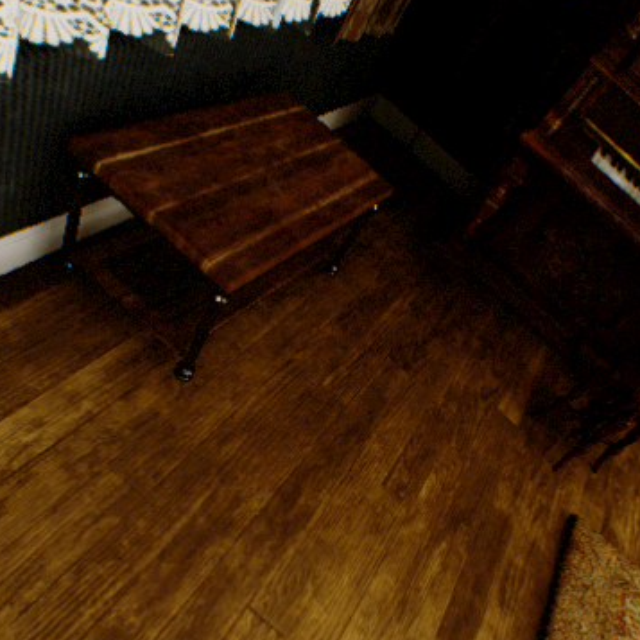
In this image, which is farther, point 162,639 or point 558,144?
point 558,144

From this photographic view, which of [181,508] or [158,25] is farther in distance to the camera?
[158,25]

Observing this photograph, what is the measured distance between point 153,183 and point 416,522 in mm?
1543

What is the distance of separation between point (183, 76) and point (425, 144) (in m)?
2.43

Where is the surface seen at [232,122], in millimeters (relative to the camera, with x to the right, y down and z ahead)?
(-322, -720, 2370)

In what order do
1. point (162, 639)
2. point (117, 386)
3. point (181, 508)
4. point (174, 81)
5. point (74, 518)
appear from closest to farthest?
point (162, 639), point (74, 518), point (181, 508), point (117, 386), point (174, 81)

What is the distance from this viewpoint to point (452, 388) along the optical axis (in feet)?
9.39

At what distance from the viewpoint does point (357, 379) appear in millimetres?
2586

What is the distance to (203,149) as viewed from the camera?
217 cm

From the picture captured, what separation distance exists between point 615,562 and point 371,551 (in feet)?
4.46

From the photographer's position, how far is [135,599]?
61.8 inches

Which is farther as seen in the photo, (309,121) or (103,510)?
(309,121)

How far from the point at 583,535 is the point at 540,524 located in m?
0.24

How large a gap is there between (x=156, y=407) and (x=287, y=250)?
711mm

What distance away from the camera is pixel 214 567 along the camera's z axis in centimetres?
173

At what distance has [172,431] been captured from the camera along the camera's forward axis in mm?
1994

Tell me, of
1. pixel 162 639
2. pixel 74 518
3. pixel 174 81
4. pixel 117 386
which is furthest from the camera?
pixel 174 81

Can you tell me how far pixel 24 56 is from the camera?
1659 millimetres

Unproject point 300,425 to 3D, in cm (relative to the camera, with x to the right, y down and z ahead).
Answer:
(-7, 43, 226)

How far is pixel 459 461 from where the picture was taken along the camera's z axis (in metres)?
2.53

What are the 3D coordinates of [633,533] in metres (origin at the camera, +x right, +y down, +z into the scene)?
(1.66, 1.12, 2.77)

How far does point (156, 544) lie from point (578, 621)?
1.76m

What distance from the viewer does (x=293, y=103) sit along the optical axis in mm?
2720
